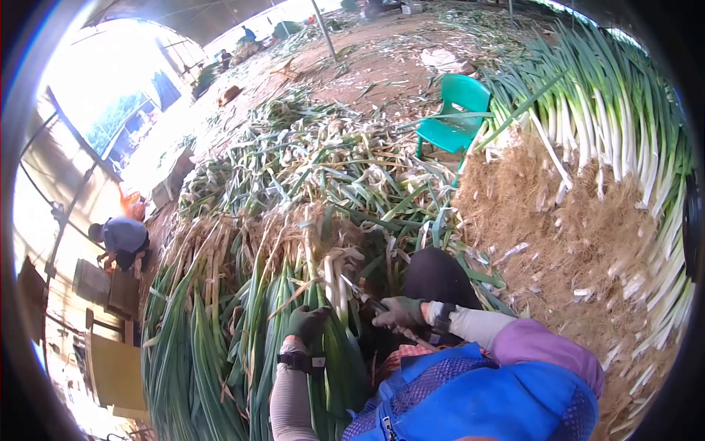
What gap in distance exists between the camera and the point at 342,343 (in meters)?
0.50

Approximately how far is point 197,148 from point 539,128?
11.355 ft

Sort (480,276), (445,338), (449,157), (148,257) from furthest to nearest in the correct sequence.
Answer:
(148,257) > (449,157) > (480,276) > (445,338)

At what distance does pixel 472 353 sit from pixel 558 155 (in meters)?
0.58

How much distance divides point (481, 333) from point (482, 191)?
618 millimetres

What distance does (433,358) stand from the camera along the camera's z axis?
337mm

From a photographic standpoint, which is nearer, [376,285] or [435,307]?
[435,307]

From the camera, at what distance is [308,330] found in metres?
0.46

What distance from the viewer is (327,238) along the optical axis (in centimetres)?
85.4

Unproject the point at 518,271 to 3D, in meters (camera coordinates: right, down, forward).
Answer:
(0.623, 0.174, 0.699)

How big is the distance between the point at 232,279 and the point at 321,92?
2035mm

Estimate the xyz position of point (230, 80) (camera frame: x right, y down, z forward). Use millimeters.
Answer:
(-2861, -3288, 3703)

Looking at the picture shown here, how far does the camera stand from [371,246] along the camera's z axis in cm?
106.0

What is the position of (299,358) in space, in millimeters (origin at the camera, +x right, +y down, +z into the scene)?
(-116, 265, 387)

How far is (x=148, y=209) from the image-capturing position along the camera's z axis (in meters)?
2.01

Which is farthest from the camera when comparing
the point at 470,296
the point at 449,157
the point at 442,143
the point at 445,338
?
the point at 449,157

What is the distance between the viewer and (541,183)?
46.9 centimetres

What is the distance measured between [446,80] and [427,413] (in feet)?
4.18

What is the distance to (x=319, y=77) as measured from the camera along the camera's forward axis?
7.593ft

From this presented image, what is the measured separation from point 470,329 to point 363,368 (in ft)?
0.91

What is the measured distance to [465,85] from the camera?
862 mm

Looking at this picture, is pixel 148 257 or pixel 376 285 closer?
pixel 376 285

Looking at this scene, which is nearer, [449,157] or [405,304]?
[405,304]
